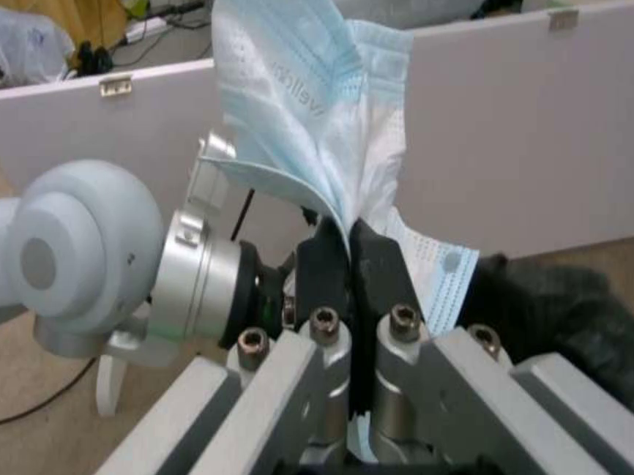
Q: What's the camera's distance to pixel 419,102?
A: Around 23.4 in
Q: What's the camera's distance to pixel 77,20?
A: Around 67.4 in
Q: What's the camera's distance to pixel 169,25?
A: Around 82.7 in
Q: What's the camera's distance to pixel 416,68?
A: Around 22.2 in
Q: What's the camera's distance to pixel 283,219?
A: Around 26.1 in
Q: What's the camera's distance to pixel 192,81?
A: Around 20.6 in
